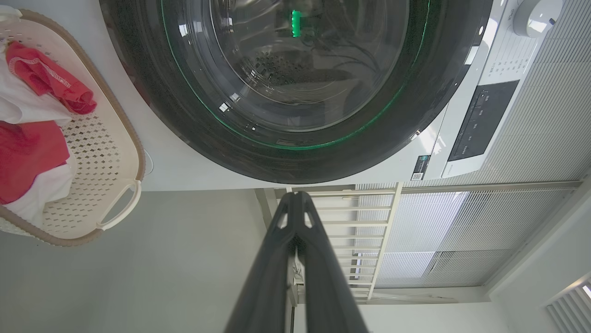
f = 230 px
Taking depth into account, what's the distance between point [366, 243] and the door at [415, 116]? (in centimetres) Number only.
Answer: 184.0
I'd like to know the distance between point [176, 179] and point [123, 306]. (in centimetres) Number only.
Answer: 38.3
Going by depth from the camera, is the door at [415, 116] the nearer one relative to point [123, 306]? Reply YES or NO.
Answer: YES.
